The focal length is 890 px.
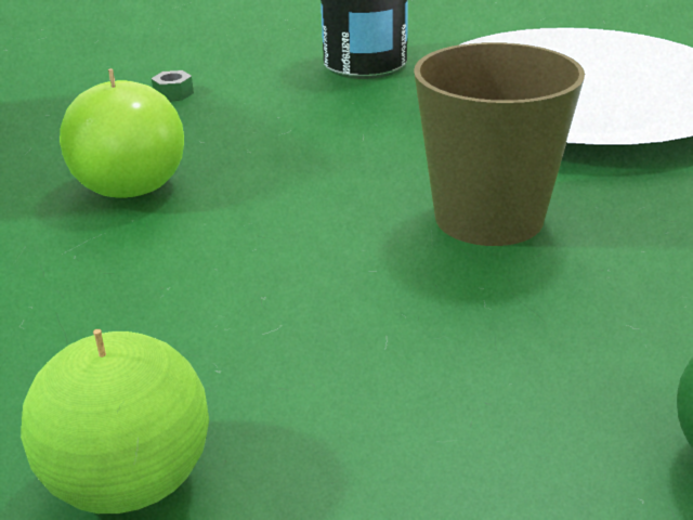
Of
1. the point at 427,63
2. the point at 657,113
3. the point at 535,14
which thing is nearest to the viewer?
the point at 427,63

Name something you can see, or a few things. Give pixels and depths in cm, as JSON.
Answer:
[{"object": "nut", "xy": [173, 85], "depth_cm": 65.0}, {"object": "cup", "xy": [493, 139], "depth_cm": 42.9}]

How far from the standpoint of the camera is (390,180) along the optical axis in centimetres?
54.0

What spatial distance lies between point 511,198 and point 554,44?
0.292 meters

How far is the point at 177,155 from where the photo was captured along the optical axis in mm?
516

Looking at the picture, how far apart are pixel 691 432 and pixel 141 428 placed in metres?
0.192

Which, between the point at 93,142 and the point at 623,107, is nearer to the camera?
the point at 93,142

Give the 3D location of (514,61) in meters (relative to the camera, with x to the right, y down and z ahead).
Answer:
(0.092, -0.108, 0.486)

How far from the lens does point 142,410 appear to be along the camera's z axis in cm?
29.5

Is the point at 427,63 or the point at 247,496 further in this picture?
the point at 427,63

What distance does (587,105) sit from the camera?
617 millimetres

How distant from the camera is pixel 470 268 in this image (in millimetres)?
455

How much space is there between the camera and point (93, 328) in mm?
421

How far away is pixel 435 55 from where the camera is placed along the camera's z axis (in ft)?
1.558

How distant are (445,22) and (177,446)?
581mm

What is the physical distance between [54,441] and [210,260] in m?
0.188

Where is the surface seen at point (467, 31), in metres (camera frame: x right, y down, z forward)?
(0.104, -0.196, 0.769)

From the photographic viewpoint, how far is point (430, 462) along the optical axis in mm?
342
